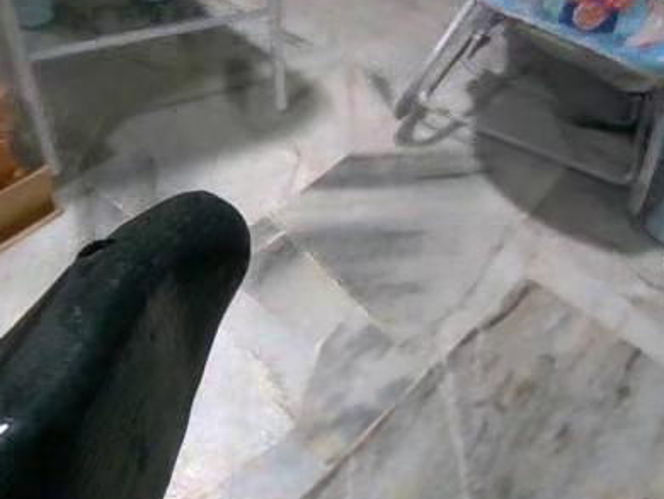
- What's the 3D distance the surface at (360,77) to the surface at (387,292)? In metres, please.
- 0.514 m
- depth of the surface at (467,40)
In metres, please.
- 1.439 m
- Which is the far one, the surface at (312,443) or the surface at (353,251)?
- the surface at (353,251)
